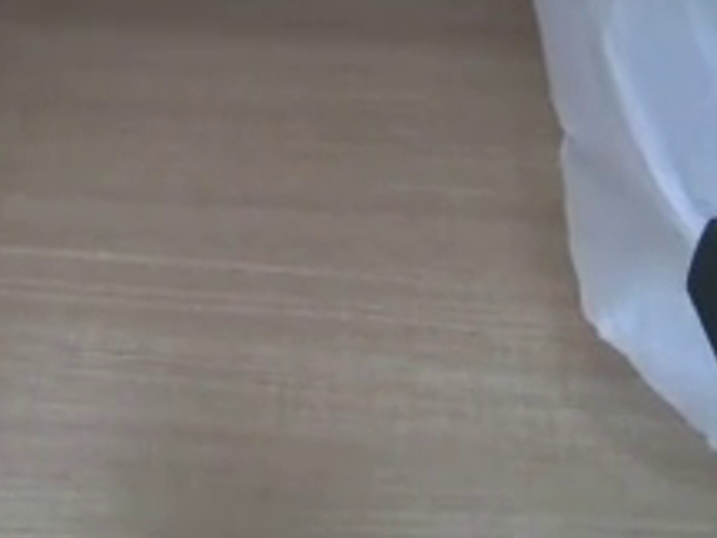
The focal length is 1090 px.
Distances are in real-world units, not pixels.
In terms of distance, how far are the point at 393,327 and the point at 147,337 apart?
95 millimetres

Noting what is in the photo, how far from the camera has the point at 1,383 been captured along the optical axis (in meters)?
0.393

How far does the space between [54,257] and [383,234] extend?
0.443 feet

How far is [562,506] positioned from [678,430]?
0.189 ft

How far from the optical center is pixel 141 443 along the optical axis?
387 mm

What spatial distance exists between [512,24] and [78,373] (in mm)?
279

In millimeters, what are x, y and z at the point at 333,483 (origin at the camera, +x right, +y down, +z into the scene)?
(-10, 77, 391)

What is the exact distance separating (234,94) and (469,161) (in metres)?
0.108

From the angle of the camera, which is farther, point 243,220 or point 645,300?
point 243,220

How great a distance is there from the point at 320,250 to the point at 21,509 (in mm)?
160

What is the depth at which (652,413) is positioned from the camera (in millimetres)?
429

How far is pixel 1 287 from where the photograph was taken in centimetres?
41.7

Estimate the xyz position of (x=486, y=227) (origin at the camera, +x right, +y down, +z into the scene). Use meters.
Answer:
(0.050, -0.016, 0.471)

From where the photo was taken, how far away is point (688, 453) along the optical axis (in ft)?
1.384

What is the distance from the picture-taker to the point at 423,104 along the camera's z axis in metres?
0.509

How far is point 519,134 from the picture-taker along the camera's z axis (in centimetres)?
50.6

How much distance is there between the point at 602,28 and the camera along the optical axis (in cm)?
43.5

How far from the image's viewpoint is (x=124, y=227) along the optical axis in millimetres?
444

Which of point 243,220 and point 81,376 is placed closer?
point 81,376

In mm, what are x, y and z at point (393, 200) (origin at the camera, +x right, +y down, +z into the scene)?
(13, -28, 473)
